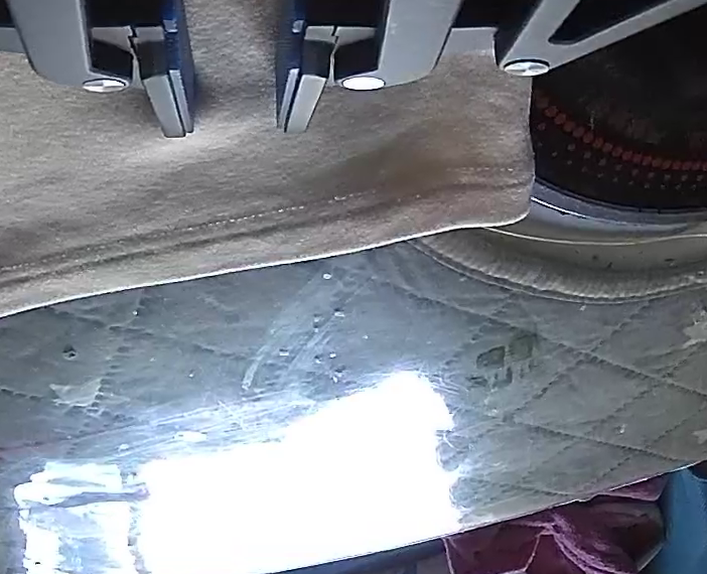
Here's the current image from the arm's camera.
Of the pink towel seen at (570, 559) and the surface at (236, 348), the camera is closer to the surface at (236, 348).
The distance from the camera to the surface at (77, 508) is 32.4 centimetres.
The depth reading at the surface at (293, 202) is 19.3 centimetres.
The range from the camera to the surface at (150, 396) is 26.0 centimetres.
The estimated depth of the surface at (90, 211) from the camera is 18.4 centimetres.
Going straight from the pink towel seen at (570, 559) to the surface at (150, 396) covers 112.4 centimetres.
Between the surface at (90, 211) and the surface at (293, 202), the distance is 5.3 centimetres.
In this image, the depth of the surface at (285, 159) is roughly 18.3 centimetres.
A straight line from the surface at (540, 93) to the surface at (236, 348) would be 12.8 centimetres long.
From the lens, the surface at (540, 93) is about 18.8 centimetres away.
